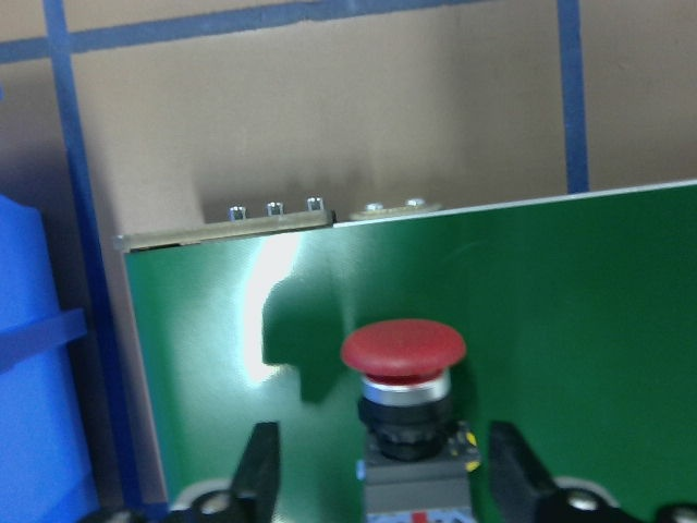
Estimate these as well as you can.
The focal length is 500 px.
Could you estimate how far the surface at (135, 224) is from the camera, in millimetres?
251

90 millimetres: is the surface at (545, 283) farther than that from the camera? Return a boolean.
true

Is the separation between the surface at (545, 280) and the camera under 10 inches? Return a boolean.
true

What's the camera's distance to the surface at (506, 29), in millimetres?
232

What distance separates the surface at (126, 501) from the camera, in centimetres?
26.9

